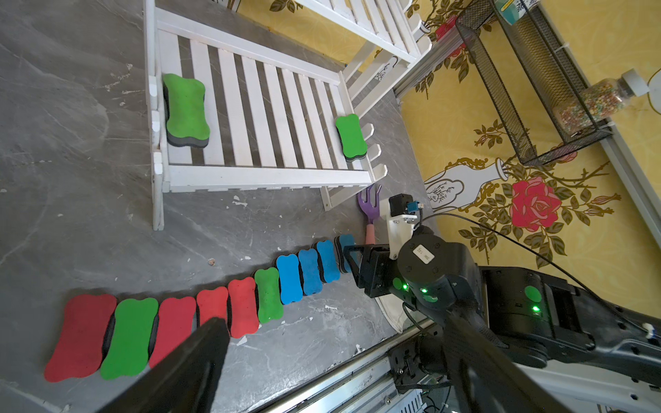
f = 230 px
Operator: Which one is less deep in the scene, the spot at x=167, y=164 or the spot at x=418, y=252? Reply in plain English.
Robot: Between the spot at x=167, y=164 and the spot at x=418, y=252, the one closer to the camera is the spot at x=167, y=164.
Operator: Which one is less deep in the scene, the spot at x=591, y=276 or the spot at x=436, y=152? Reply in plain English.
Robot: Between the spot at x=591, y=276 and the spot at x=436, y=152, the one closer to the camera is the spot at x=591, y=276.
Operator: Which one is less deep in the scene, the spot at x=192, y=99 or the spot at x=64, y=167? Reply in plain English.
Robot: Between the spot at x=192, y=99 and the spot at x=64, y=167, the one closer to the camera is the spot at x=192, y=99.
